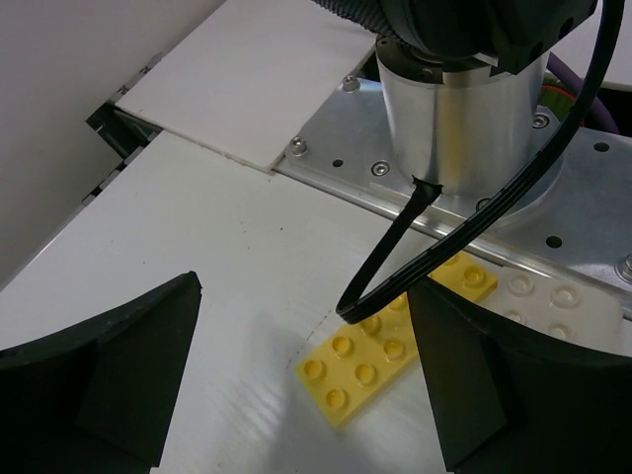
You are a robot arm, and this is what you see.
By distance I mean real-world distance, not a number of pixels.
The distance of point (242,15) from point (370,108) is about 8.4 in.
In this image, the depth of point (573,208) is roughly 6.8 in.
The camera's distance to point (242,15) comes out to 14.5 in.
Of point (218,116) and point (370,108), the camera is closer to point (370,108).
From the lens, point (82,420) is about 3.0 in away.
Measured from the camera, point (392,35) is 4.4 in away.
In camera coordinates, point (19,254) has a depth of 13.2 in.
